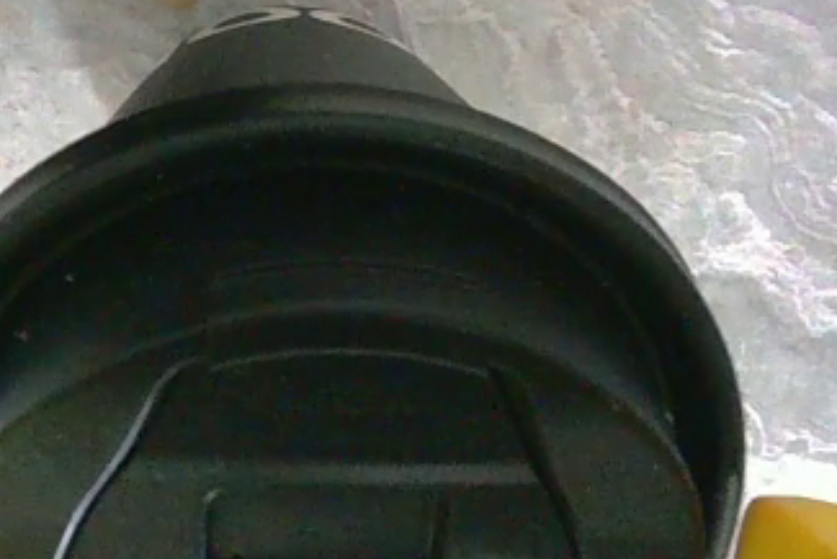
Going by the hand-eye camera, the hand must shift toward the takeout coffee at (312, 408) up.
I need to move sideways to line up with the takeout coffee at (312, 408), and the move is 0.2 cm left.
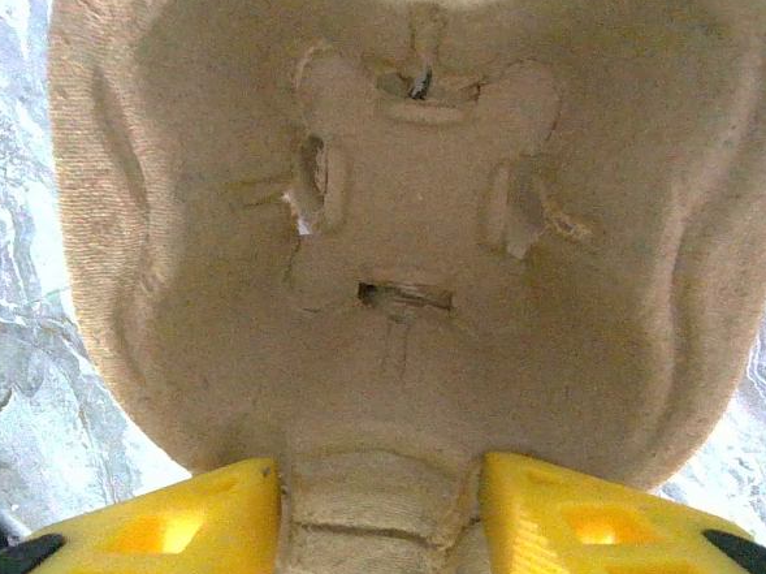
Going by the hand-eye camera, the hand must shift toward the pulp cup carrier at (401, 208) up.
I need to move sideways to line up with the pulp cup carrier at (401, 208), and the move is 0.5 cm right.
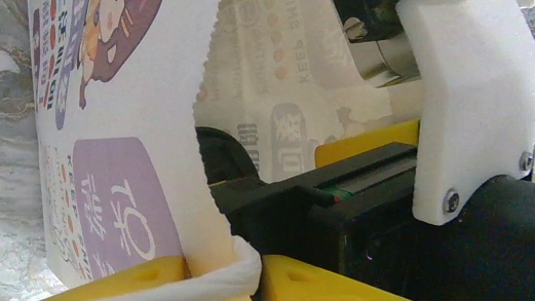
Going by the hand-eye camera, the hand must shift toward the white printed paper bag at (129, 85) up.
I need to move sideways to line up with the white printed paper bag at (129, 85), and the move is 2.7 cm left.
